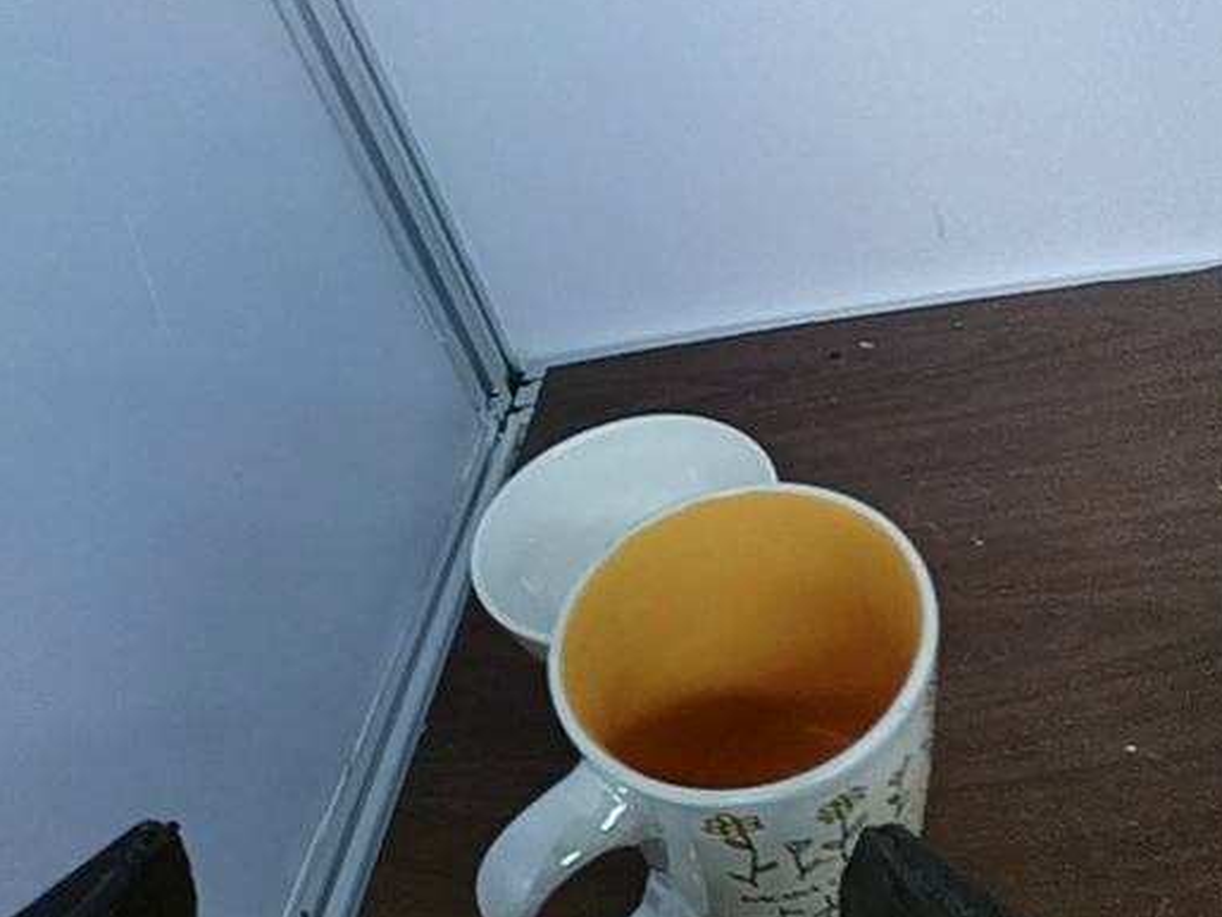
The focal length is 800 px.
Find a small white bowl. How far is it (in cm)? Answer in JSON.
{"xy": [611, 501], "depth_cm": 33.6}
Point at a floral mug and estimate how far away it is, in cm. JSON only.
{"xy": [753, 706], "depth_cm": 23.1}
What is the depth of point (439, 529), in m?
0.485
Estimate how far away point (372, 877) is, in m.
0.281
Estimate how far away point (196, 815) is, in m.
0.279
